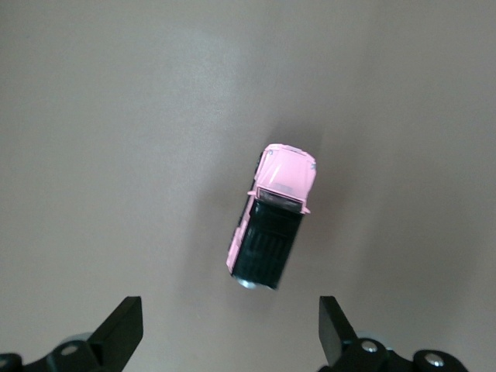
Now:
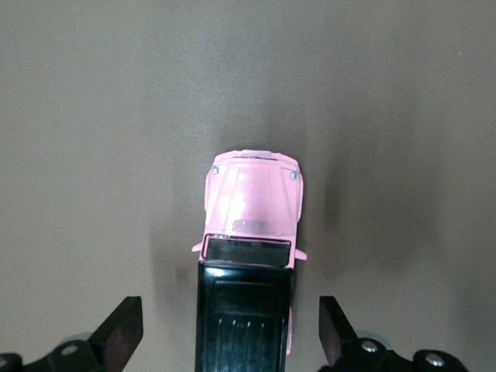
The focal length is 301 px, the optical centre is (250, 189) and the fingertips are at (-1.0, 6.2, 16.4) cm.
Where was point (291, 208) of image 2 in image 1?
[306, 184]
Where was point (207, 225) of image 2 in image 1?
[258, 182]
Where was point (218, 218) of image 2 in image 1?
[266, 179]
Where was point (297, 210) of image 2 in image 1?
[307, 185]
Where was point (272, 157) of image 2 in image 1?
[302, 153]
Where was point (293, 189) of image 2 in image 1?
[310, 174]
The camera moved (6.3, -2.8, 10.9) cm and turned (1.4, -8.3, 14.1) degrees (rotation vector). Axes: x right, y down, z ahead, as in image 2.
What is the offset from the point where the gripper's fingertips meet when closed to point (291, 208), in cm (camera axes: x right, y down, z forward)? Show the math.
Same point in image 1: (306, 184)
Lens distortion: small
Without the rotation = (306, 184) rotated by (-1.4, 8.3, -14.1) degrees = (350, 172)
Parallax in x = 350 - 291 = 59 px
Pixels from centre = 350 - 250 = 100 px
Depth = (focal length * move right - pixels from centre * move ahead) / parallax = (301 * 6.3 - 100 * 10.9) / 59 = (1896.3 - 1090) / 59 = 806.3 / 59 = 13.7 cm
Right of the camera = (x - centre x) * depth / focal length = (291 - 250) * 13.7 / 301 = 1.9 cm
Down from the camera = (y - centre y) * depth / focal length = (208 - 189) * 13.7 / 301 = 0.9 cm
Offset = (right, down, depth) - fingertips = (1.9, 0.9, 13.7) - (-1.0, 6.2, 16.4) = (2.9, -5.3, -2.7) cm
Between the fingers? no
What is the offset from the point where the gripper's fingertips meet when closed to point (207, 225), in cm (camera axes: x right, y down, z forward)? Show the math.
Same point in image 1: (258, 182)
Lens distortion: small
Without the rotation = (258, 182) rotated by (-1.4, 8.3, -14.1) degrees = (301, 182)
Parallax in x = 301 - 207 = 94 px
Pixels from centre = 301 - 250 = 51 px
Depth = (focal length * move right - pixels from centre * move ahead) / parallax = (301 * 6.3 - 51 * 10.9) / 94 = (1896.3 - 555.9) / 94 = 1340.4 / 94 = 14.3 cm
Right of the camera = (x - centre x) * depth / focal length = (207 - 250) * 14.3 / 301 = -2.0 cm
Down from the camera = (y - centre y) * depth / focal length = (225 - 189) * 14.3 / 301 = 1.7 cm
Offset = (right, down, depth) - fingertips = (-2.0, 1.7, 14.3) - (-1.0, 6.2, 16.4) = (-1.0, -4.5, -2.1) cm
Between the fingers? no
